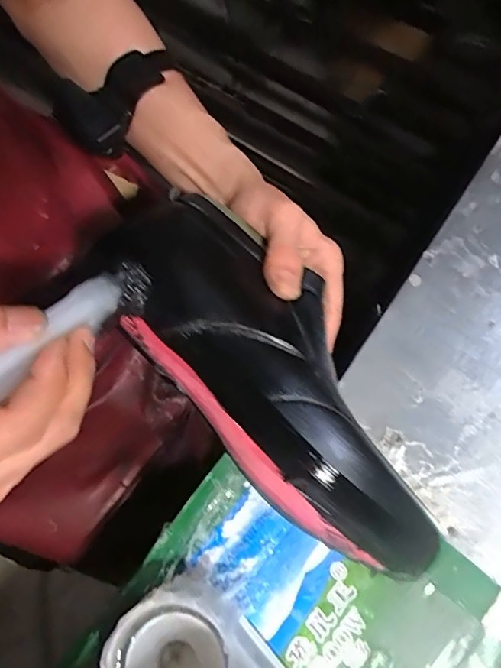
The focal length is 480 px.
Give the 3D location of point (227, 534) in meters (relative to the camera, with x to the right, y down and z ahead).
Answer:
(-0.019, 0.161, 0.388)

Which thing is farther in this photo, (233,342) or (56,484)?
(56,484)

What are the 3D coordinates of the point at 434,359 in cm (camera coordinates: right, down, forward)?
(16.5, 2.3, 43.4)

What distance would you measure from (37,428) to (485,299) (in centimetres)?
40.7

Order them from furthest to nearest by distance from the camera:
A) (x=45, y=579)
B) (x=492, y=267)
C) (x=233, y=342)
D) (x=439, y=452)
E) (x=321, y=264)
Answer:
1. (x=45, y=579)
2. (x=492, y=267)
3. (x=439, y=452)
4. (x=321, y=264)
5. (x=233, y=342)

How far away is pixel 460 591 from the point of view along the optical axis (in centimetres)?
36.3

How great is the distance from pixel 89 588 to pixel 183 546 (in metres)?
0.787

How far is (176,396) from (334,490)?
310 millimetres

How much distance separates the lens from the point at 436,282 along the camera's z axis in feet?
1.518

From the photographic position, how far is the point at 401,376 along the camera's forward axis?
0.432 meters

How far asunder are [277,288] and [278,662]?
0.885ft

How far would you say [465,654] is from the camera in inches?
13.78

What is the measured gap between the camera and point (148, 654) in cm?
33.5

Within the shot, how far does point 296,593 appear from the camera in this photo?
1.222 ft

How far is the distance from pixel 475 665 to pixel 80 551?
365mm

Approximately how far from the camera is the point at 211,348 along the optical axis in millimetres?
270

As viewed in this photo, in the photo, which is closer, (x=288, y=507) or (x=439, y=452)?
(x=288, y=507)

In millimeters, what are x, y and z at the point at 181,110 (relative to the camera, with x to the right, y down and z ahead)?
(-58, -187, 404)

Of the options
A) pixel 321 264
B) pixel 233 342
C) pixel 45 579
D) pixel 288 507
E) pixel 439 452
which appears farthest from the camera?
pixel 45 579

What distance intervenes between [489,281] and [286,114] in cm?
59.7

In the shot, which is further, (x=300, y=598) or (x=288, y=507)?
(x=300, y=598)

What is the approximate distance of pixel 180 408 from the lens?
53.5 cm

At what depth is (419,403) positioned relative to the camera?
42.2cm
